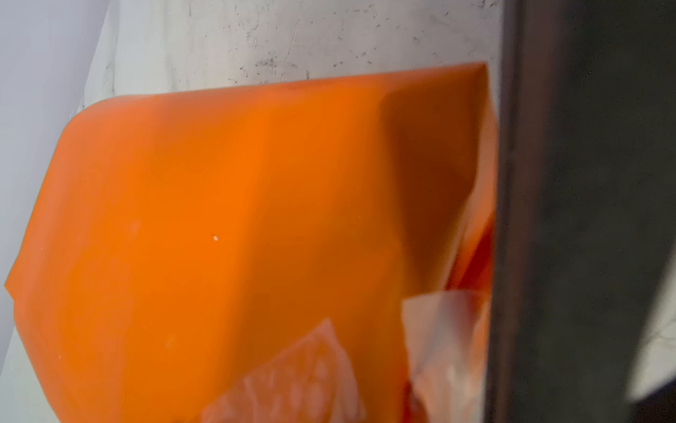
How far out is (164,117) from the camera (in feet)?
0.428

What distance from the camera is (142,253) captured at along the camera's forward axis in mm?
111

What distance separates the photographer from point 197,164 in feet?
0.354

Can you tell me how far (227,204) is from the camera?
0.311 feet

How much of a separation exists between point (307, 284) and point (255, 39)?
21.6 cm

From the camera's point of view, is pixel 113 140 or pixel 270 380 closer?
pixel 270 380

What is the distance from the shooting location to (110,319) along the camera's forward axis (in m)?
0.113

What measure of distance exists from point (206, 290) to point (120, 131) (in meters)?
0.092

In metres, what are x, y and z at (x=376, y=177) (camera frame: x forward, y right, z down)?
(0.078, 0.007, -0.006)

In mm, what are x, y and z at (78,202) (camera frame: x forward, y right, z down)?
(150, -117, -4)

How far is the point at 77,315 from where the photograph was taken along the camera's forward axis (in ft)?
0.419

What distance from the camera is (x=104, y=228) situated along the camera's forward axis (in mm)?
129

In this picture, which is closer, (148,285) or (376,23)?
(148,285)

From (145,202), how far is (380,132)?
0.084m

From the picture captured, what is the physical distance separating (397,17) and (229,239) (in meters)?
0.150

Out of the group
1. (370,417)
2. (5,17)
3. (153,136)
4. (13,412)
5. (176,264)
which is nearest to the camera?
(370,417)

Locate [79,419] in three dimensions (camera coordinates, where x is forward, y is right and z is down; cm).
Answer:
(11.3, -9.3, 7.0)

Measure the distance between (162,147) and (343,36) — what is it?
12.7cm

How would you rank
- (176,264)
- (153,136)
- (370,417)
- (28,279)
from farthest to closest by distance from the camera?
(28,279)
(153,136)
(176,264)
(370,417)

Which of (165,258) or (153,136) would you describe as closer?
(165,258)

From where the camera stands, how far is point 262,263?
0.085 m

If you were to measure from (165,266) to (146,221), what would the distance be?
20mm

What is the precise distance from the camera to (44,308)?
14.8 centimetres
